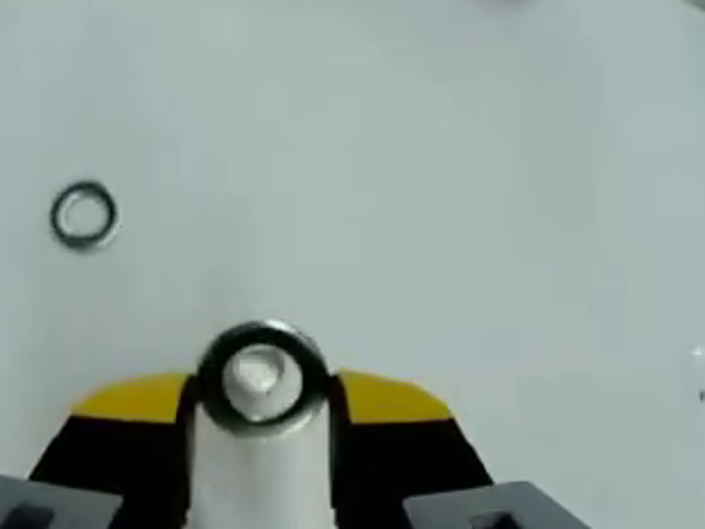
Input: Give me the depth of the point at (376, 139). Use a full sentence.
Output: The camera sees the point at (376, 139) at a depth of 0.267 m.
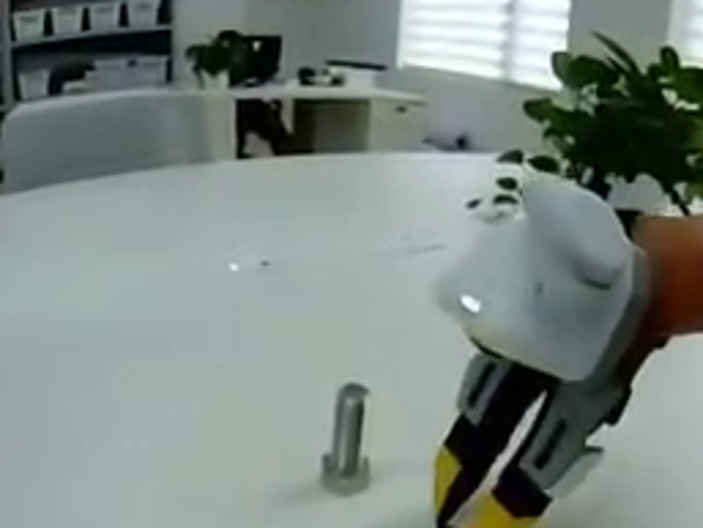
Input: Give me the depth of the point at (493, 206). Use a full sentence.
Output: The camera sees the point at (493, 206) at a depth of 0.982 m.
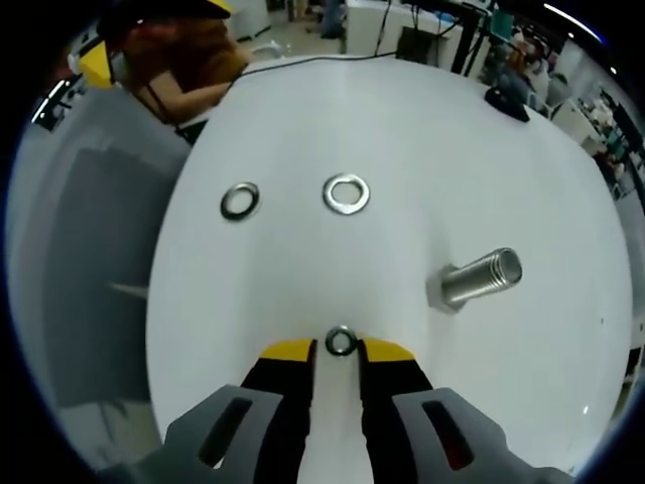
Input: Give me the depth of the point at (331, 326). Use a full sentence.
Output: The camera sees the point at (331, 326) at a depth of 0.126 m.
